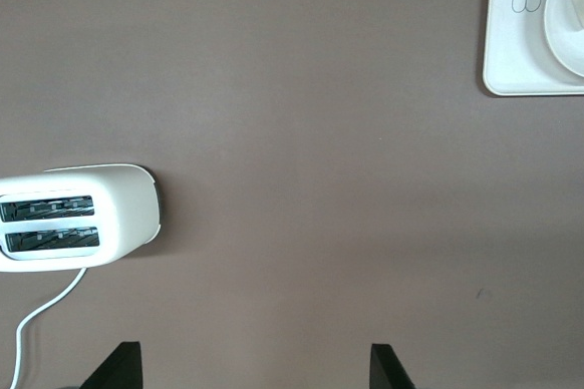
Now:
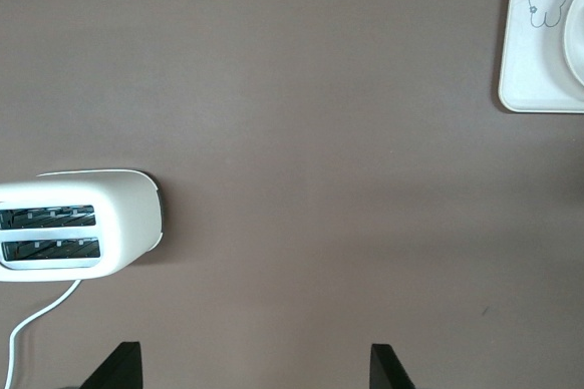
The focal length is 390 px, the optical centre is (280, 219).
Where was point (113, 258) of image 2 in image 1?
[112, 246]
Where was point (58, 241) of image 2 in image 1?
[60, 233]
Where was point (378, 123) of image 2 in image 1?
[367, 111]
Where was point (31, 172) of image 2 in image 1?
[33, 170]
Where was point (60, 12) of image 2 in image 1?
[57, 14]
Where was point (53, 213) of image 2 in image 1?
[55, 206]
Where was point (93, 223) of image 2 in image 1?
[92, 213]
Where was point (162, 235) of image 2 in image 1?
[160, 226]
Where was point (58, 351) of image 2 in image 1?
[64, 343]
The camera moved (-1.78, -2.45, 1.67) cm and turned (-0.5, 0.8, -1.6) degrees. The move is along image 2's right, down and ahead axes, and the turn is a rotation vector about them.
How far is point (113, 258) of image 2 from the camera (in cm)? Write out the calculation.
In image 1: (112, 246)
Lens distortion: small
Corrected for the turn = (112, 246) rotated by (0.5, -0.8, 1.6) degrees = (105, 238)
Parallax in y = 238 - 258 = -20 px
Pixels from centre = 238 - 219 = 19 px
Depth = (focal length * move down - pixels from centre * move ahead) / parallax = (390 * (-2.45) - 19 * 1.67) / (-20) = (-955.5 - 31.73) / (-20) = -987.23 / (-20) = 49.4 cm
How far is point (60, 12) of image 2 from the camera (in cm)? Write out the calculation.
In image 1: (57, 14)
Lens distortion: small
Corrected for the turn = (57, 14) rotated by (0.5, -0.8, 1.6) degrees = (55, 2)
Parallax in y = 2 - 12 = -10 px
Pixels from centre = 2 - 219 = -217 px
Depth = (focal length * move down - pixels from centre * move ahead) / parallax = (390 * (-2.45) - (-217) * 1.67) / (-10) = (-955.5 - (-362.39)) / (-10) = -593.11 / (-10) = 59.3 cm
